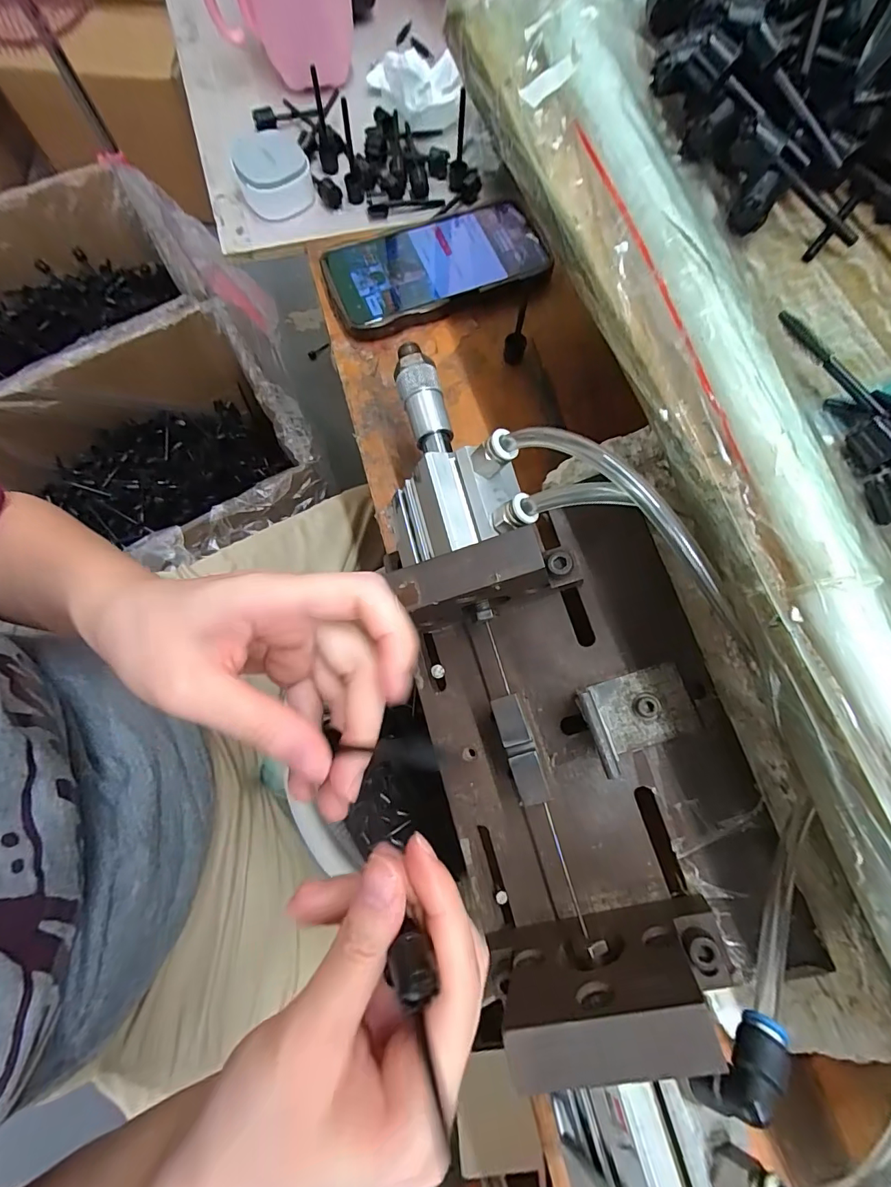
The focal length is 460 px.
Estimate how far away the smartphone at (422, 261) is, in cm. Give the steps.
Edges: (330, 300), (540, 237)
Actual size parallel to the image plane ≈ 16.4 cm
Size in pixels = √((540 − 330)² + (300 − 237)²) = 219 px
Distance from the camera = focal length × actual size ÷ size in pixels = 460 × 16.4 ÷ 219 = 34.4 cm
